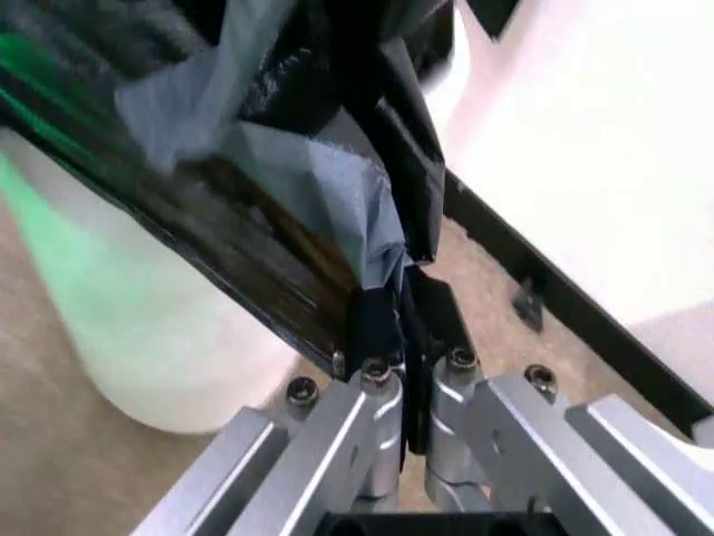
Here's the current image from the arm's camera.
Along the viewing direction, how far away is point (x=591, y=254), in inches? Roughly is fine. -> 20 inches
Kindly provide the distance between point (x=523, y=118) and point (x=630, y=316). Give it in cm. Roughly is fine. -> 27 centimetres
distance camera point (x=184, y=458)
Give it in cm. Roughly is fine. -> 30 centimetres
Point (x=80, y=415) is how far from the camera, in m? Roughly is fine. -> 0.29 metres
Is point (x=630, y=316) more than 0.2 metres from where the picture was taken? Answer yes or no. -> yes
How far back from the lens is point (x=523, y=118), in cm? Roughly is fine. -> 47 centimetres
